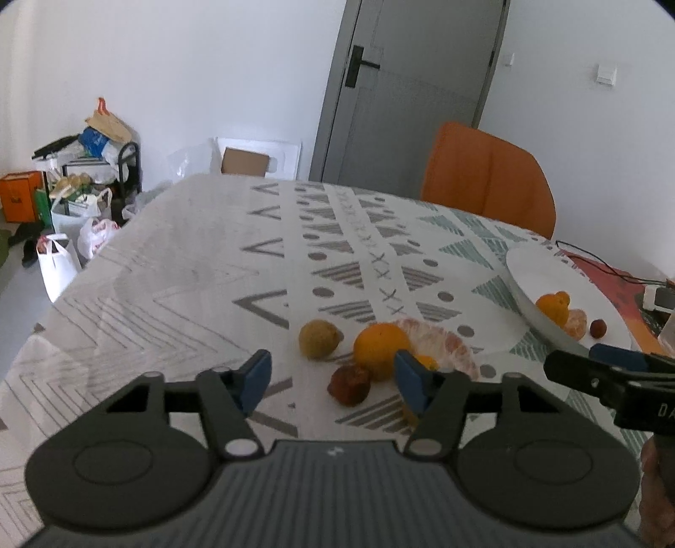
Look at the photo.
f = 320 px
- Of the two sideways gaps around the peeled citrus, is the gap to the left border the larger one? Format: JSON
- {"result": "yes"}
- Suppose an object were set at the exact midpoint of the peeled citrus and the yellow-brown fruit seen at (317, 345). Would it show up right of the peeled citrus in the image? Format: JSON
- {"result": "no"}
